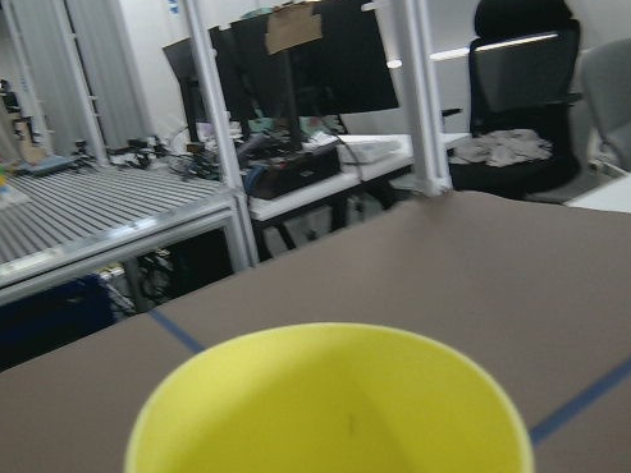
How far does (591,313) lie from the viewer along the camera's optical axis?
1.524 feet

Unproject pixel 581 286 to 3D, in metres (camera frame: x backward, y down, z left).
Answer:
(-0.506, 0.042, -0.219)

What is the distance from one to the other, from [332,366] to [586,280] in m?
0.439

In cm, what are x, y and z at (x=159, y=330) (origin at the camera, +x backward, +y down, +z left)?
(-59.9, 9.6, 15.9)

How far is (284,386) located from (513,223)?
0.593 m

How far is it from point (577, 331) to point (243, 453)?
37.4cm

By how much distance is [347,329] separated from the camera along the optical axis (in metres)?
0.141

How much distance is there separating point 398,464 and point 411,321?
38.2cm

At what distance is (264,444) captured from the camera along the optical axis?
138mm

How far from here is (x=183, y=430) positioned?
123mm

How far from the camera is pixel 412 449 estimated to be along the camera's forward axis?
0.135 m

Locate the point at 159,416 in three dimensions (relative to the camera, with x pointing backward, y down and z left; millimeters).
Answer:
(-120, 37, 32)

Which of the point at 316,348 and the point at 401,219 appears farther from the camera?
the point at 401,219

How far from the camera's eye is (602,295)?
486 millimetres

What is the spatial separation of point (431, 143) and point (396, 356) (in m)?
0.715

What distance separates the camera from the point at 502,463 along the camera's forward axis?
0.117 m

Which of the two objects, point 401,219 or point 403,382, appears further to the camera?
point 401,219

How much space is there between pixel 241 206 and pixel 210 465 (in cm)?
95.7

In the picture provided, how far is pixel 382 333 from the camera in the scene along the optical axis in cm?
13.8

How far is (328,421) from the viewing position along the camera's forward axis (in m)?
0.140
